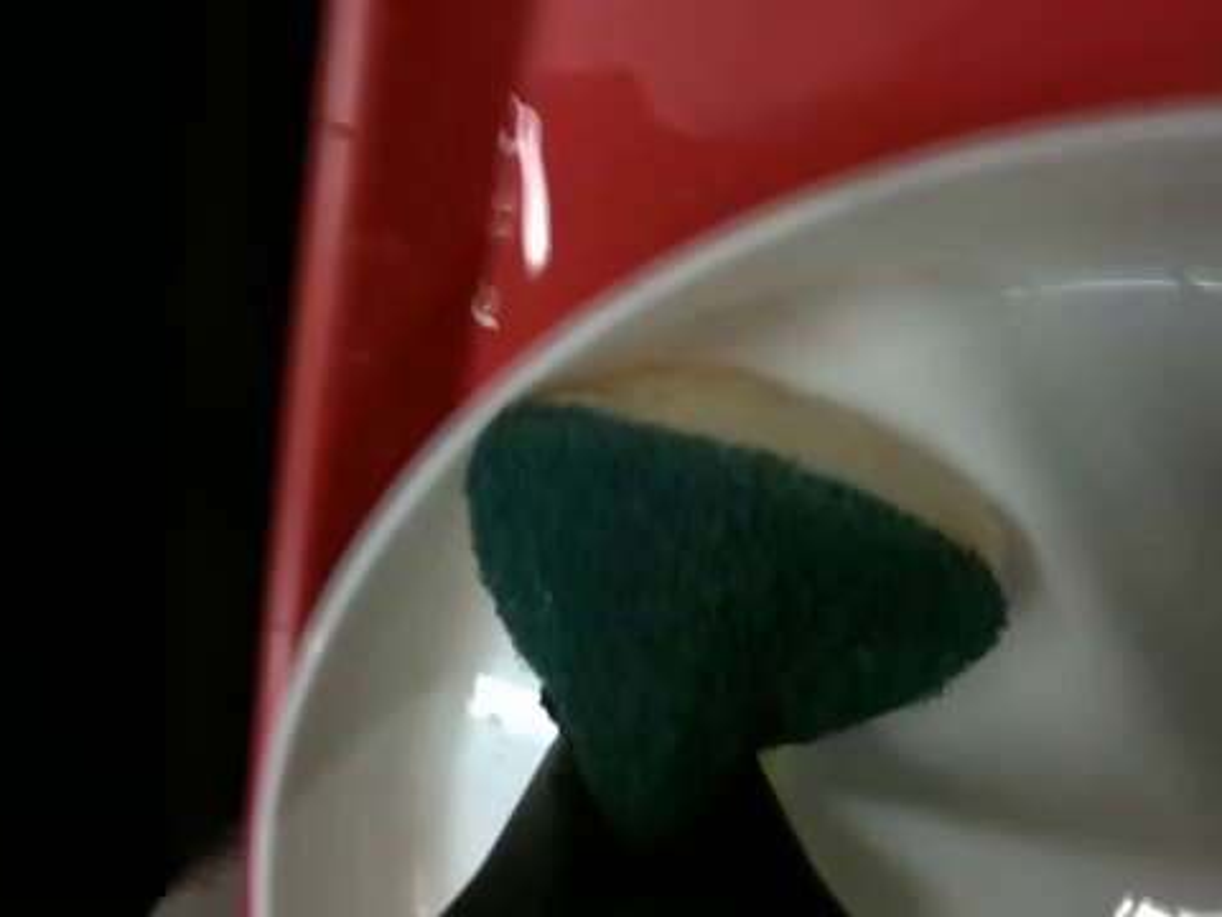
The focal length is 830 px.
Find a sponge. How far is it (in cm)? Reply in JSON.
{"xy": [737, 551], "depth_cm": 6.9}
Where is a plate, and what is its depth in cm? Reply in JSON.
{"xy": [1139, 304], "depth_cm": 7.8}
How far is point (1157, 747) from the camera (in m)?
0.09
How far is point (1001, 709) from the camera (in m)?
0.09
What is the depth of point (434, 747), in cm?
10.0
